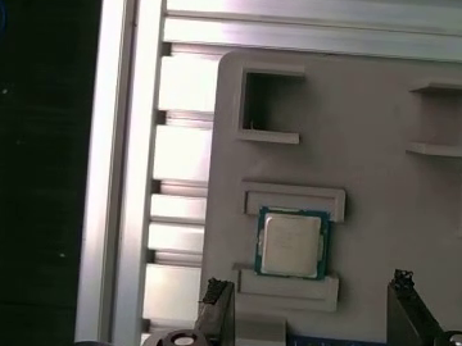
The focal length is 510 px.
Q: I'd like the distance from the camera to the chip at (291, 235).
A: 26.9 cm.
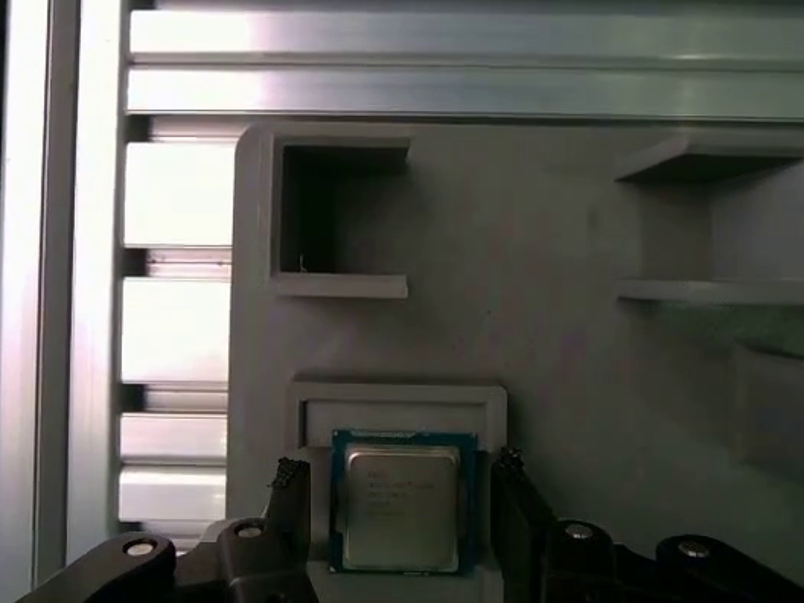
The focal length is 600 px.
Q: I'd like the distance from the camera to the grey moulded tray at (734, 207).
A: 15.6 cm.
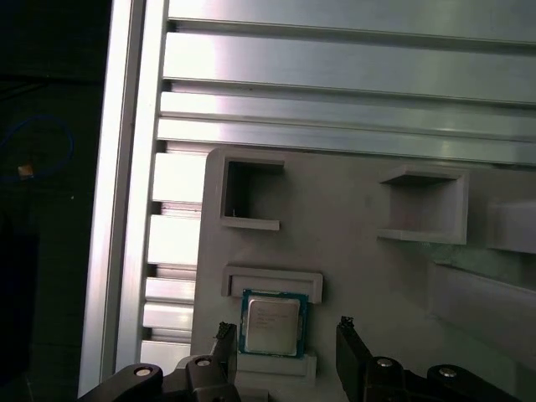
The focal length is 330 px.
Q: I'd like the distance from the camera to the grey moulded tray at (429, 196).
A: 19.3 cm.
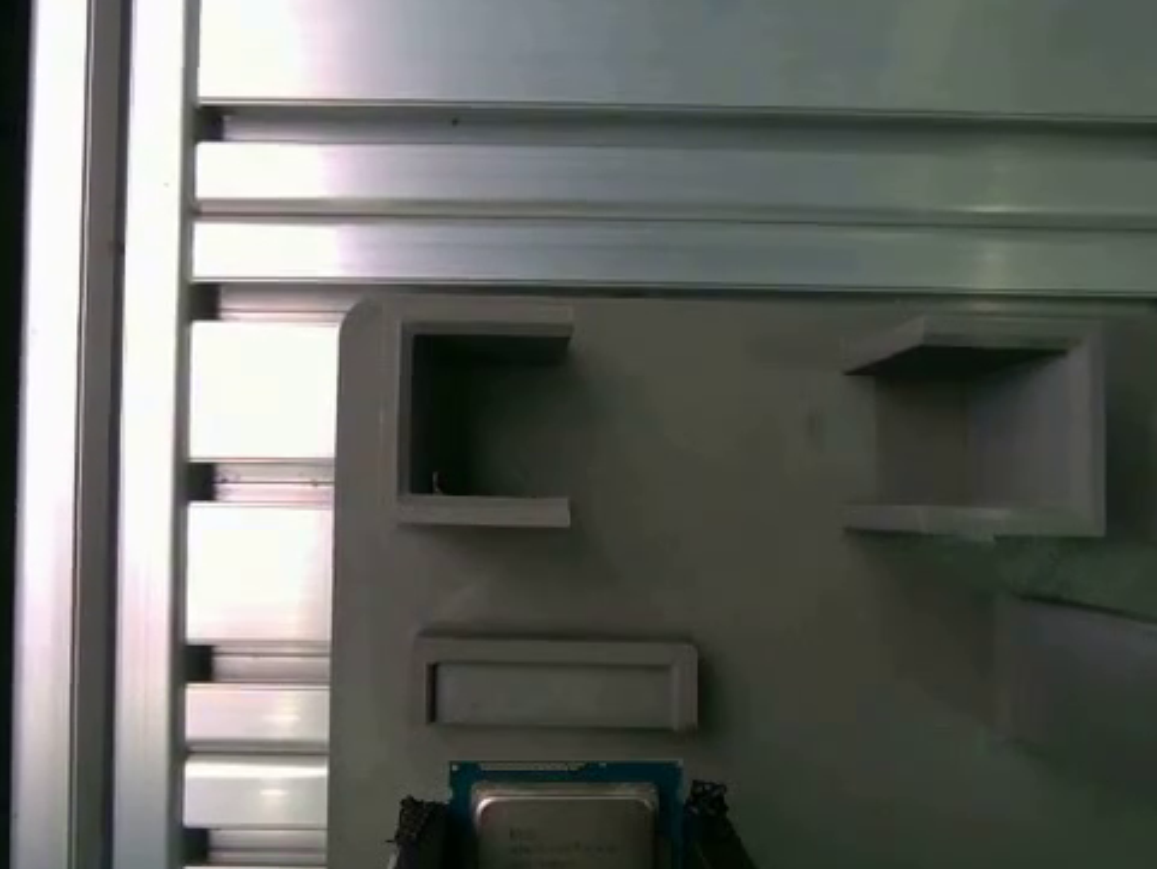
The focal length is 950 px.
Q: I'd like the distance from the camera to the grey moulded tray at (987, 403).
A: 19.3 cm.
